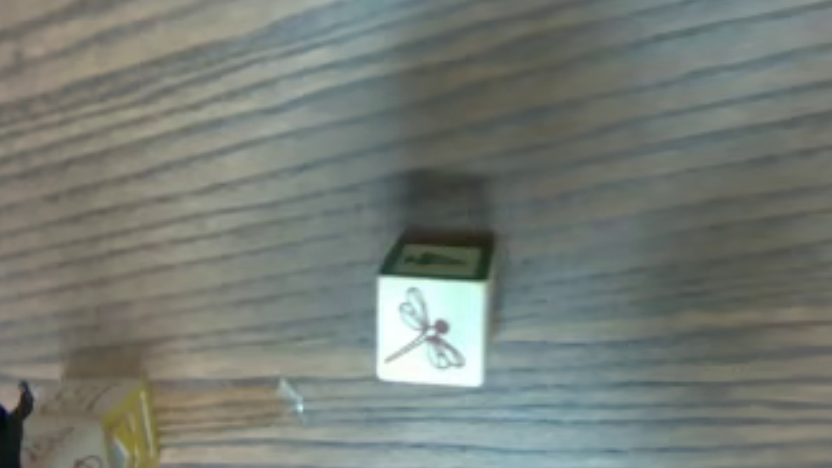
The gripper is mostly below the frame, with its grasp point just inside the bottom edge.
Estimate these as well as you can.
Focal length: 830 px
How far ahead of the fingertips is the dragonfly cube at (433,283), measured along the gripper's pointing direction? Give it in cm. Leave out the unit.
11.3
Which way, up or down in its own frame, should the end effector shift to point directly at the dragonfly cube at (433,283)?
down
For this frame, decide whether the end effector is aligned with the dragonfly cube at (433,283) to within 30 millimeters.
No.
